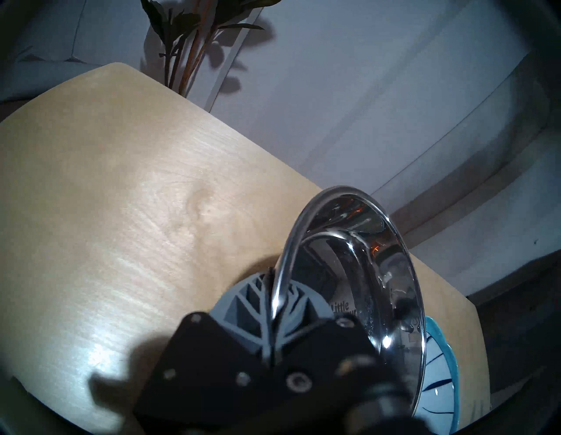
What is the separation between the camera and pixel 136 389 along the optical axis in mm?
124

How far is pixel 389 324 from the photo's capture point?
7.88 inches

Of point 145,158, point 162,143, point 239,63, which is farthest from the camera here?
point 239,63

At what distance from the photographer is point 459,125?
1282 millimetres

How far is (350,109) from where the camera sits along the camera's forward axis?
4.404ft

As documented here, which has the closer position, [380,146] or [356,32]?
[356,32]

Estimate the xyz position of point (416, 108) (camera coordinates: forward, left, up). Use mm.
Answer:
(1116, -806, 625)

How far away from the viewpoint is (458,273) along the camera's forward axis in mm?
2083

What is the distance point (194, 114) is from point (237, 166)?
0.394 ft

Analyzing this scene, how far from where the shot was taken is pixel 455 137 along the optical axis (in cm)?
134.6

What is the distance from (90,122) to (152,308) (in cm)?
23.3

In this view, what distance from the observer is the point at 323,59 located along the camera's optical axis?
3.833ft

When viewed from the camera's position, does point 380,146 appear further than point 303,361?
Yes

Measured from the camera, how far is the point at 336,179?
1.549 m

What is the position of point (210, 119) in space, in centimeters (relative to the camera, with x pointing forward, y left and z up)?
(35.0, 11.4, 16.4)

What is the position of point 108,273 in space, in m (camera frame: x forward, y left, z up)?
(0.157, 0.139, -0.047)

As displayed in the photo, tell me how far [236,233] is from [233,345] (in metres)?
0.193

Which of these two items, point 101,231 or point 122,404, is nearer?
point 122,404

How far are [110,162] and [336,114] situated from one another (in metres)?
1.448

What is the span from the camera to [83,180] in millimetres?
181

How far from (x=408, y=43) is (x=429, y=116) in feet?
1.479

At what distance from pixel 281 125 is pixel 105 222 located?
1483 millimetres

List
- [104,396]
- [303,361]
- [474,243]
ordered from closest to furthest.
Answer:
[303,361] < [104,396] < [474,243]
